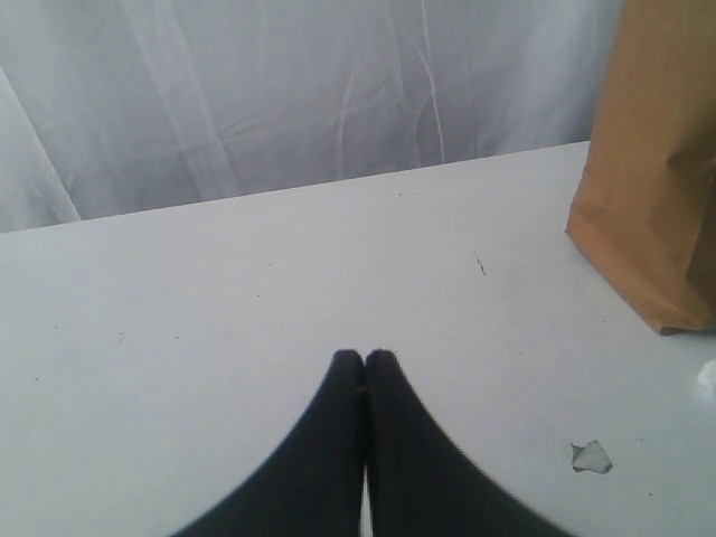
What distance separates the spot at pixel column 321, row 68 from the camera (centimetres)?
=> approx. 69.9 cm
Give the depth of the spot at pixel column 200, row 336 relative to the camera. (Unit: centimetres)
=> approx. 44.7 cm
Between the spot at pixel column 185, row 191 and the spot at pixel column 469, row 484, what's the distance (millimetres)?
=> approx. 780 mm
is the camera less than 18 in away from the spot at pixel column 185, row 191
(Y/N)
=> N
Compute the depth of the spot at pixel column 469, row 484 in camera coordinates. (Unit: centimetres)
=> approx. 7.0 cm
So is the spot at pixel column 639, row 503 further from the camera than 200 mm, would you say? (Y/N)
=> Y
